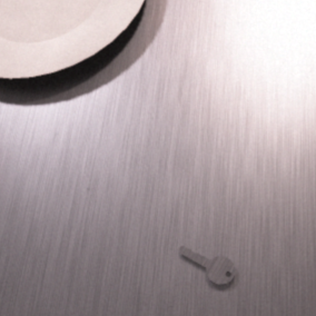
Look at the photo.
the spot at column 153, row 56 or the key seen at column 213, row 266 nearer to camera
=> The key seen at column 213, row 266.
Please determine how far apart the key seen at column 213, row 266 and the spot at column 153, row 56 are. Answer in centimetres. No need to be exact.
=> 20 cm.
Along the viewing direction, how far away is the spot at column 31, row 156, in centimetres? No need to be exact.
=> 44 cm.
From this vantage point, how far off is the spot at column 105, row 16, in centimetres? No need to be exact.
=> 48 cm.
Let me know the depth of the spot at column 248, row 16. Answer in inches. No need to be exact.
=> 18 in.
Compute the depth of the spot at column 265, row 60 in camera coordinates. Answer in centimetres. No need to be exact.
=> 44 cm.
